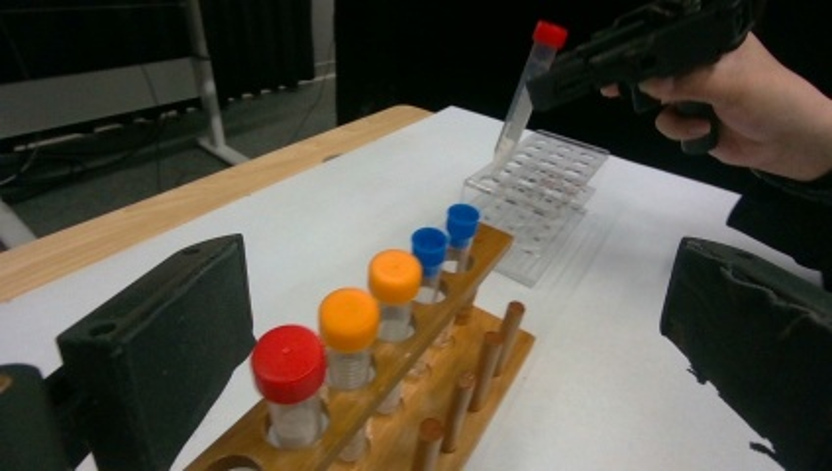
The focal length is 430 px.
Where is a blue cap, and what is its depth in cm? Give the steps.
Pixel: (428, 240)
Edge pixels: (429, 228), (429, 275)
Apparent size = 275 - 228 = 47 px
True size ≈ 2.1 cm
Distance from the camera = focal length · true size / apparent size = 430 · 2.1 / 47 = 19.2 cm
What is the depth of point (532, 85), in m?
0.29
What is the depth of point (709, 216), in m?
0.48
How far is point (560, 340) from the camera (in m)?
0.31
